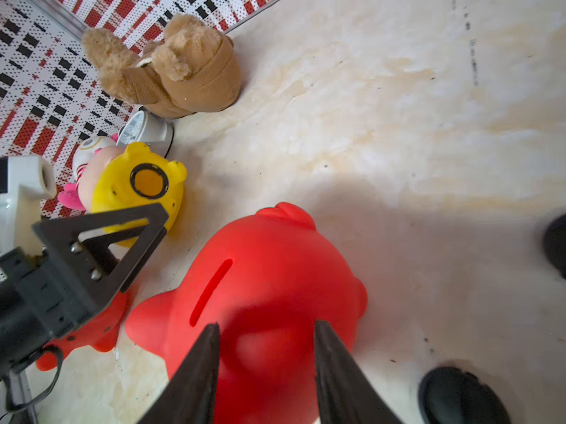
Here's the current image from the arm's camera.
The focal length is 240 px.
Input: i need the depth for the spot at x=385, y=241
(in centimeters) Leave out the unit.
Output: 17.9
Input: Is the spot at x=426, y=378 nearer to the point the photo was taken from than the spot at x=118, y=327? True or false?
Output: True
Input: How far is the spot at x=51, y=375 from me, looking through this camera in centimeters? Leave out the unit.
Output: 37.8
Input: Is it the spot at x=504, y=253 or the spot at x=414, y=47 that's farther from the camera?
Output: spot at x=414, y=47
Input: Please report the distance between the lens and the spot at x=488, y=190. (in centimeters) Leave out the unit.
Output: 15.8
